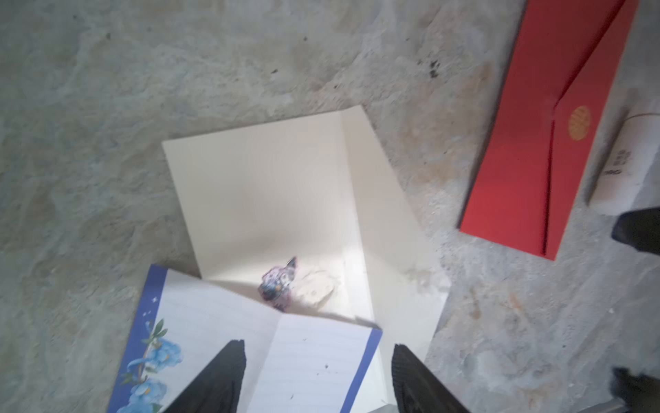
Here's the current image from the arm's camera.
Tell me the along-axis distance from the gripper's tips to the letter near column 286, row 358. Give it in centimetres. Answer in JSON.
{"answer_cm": 4.3}
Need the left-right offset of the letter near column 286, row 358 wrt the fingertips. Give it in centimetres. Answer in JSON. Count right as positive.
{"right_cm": -2.1}
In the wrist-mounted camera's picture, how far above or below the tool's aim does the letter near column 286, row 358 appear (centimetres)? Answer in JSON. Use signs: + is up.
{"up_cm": -6.6}
